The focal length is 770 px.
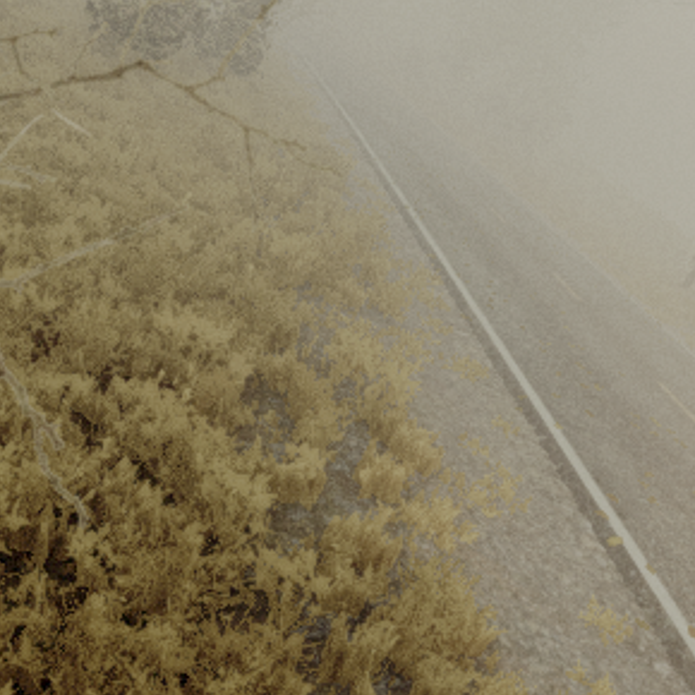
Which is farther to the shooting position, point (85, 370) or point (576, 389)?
point (576, 389)

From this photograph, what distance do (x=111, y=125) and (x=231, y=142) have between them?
2377 mm

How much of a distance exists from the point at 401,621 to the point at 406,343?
530cm

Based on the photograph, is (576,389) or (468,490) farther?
(576,389)

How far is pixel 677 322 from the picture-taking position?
21246 millimetres

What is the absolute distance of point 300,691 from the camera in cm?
376

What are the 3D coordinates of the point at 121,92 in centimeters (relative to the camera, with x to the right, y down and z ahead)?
(-393, -455, 1399)

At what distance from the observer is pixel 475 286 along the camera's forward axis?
13302 mm

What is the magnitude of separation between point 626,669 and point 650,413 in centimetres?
598

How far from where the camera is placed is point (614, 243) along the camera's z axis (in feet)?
95.1

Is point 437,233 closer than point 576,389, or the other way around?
point 576,389

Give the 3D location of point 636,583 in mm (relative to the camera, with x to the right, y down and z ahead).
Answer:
(2666, 2152, 6831)

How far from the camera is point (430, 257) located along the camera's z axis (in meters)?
14.1

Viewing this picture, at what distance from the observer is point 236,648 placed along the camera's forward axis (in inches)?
152

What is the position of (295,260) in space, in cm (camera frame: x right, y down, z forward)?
(-57, -107, 935)

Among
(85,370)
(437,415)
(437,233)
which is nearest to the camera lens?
(85,370)

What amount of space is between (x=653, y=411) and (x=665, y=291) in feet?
45.5

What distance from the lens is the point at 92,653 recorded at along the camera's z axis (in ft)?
13.1

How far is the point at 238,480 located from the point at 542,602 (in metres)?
2.79

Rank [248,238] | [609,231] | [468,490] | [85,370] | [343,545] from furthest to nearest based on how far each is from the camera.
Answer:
[609,231], [248,238], [468,490], [85,370], [343,545]

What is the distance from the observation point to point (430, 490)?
6.89m

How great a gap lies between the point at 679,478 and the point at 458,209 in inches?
436

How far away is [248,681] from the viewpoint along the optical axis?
390 centimetres
